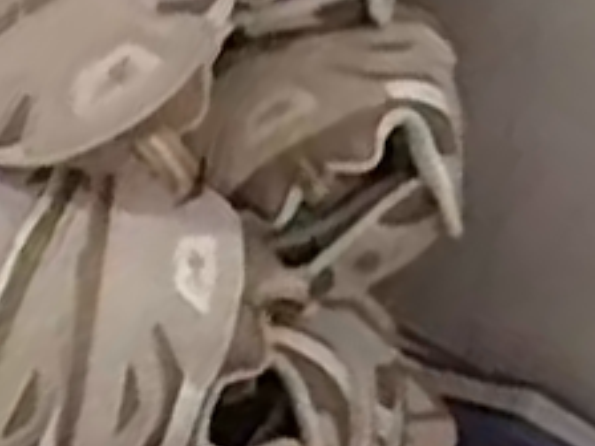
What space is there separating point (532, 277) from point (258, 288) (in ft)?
1.24

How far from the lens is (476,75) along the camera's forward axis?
3.347 feet

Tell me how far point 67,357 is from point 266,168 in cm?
13.0

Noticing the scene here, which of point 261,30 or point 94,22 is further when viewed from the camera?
point 261,30

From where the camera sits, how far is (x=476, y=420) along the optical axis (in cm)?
101.6

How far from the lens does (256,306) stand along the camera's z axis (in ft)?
2.40

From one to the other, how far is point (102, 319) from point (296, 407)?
5.63 inches

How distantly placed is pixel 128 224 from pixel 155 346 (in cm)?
5.5

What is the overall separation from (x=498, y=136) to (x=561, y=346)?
0.15 m

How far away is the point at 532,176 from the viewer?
103.7 centimetres

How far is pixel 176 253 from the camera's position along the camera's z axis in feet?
2.37

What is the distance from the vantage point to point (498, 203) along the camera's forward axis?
1059mm

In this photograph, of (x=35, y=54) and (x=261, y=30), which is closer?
(x=35, y=54)

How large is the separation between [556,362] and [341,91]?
0.36 metres

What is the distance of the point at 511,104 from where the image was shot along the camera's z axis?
3.343 feet

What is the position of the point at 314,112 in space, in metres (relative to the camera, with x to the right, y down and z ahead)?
(0.008, -0.050, 0.795)

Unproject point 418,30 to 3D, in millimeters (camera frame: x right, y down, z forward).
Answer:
(56, -90, 820)

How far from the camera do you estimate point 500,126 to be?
1029mm

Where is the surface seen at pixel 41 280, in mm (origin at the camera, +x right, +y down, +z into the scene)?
(-104, 23, 701)

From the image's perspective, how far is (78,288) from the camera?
70.3cm
